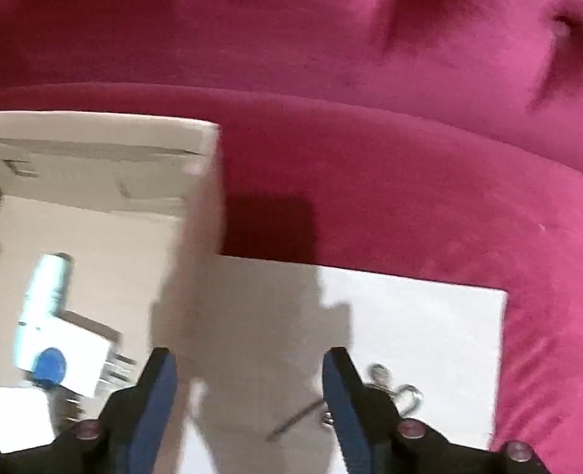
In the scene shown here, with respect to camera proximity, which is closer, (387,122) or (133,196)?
(133,196)

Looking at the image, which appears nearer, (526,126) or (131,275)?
(131,275)

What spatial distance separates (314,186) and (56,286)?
8.48 inches

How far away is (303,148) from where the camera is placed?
1.065ft

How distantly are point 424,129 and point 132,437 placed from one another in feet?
1.201

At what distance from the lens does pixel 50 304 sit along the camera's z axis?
0.737 ft

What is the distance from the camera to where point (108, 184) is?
241 millimetres

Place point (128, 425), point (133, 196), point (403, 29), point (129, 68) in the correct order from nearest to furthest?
point (128, 425) → point (133, 196) → point (403, 29) → point (129, 68)

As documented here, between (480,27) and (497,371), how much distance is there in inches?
11.58

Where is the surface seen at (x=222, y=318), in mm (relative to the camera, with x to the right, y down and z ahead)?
(-48, 57, 258)

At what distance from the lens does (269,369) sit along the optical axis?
9.77 inches

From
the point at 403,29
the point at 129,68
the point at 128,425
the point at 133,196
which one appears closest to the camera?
the point at 128,425

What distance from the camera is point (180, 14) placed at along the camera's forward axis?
28.3 centimetres

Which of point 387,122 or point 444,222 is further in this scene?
point 387,122

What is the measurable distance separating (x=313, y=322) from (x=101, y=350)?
146 mm

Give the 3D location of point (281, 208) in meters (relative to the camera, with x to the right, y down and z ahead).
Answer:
(-0.008, -0.023, 0.297)

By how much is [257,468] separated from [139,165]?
0.213 meters

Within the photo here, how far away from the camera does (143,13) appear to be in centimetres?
28.0

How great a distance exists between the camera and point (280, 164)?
12.39 inches

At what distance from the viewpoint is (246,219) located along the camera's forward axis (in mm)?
289

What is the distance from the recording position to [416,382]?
0.253 meters

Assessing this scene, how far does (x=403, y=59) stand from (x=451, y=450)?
1.087ft

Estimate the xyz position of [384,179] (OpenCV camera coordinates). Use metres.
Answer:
(0.081, -0.050, 0.320)
